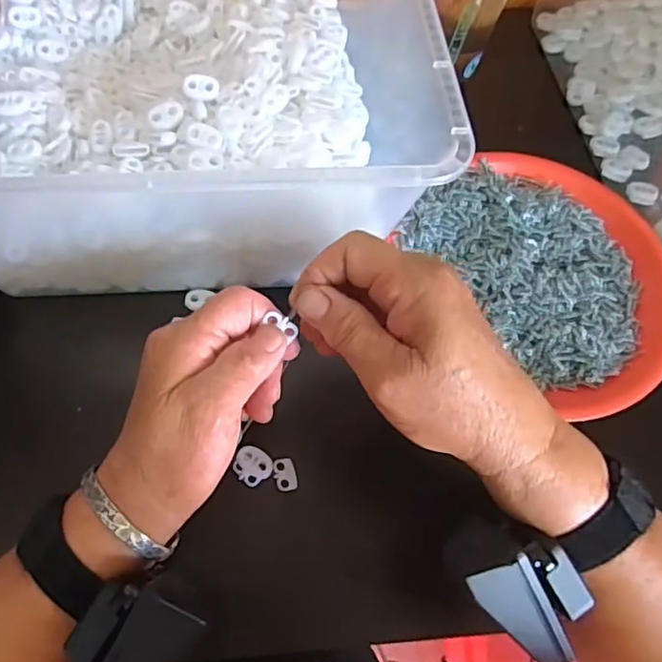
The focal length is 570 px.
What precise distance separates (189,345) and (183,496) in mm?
65

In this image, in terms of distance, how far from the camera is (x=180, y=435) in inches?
9.04

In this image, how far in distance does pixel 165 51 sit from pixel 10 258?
18.4 centimetres

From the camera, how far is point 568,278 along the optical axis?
1.312 feet

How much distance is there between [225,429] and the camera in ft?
0.779

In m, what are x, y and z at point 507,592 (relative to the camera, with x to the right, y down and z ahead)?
(0.072, 0.109, 0.250)

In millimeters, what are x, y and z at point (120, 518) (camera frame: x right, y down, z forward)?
(-92, 82, 237)

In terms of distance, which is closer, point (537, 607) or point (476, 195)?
point (537, 607)

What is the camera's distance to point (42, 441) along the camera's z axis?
38.8cm

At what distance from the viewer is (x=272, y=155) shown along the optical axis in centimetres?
33.8

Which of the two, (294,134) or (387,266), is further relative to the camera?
(294,134)

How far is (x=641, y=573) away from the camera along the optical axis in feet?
0.871

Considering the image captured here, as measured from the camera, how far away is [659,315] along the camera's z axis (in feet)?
1.292

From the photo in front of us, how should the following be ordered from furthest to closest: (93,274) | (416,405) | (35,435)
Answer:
(35,435) > (93,274) > (416,405)

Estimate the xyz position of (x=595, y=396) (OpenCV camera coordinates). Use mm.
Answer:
(156, 39, 368)

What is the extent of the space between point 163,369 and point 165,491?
52 millimetres

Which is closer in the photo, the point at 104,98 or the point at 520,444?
the point at 520,444

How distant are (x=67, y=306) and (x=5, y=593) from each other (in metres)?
0.195

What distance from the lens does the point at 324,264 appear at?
26.7 centimetres

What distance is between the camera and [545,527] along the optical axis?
0.262m

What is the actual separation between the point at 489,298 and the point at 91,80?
0.303 m

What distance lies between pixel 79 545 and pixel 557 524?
0.680 feet

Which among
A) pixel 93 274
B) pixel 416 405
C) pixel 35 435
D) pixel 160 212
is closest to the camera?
pixel 416 405
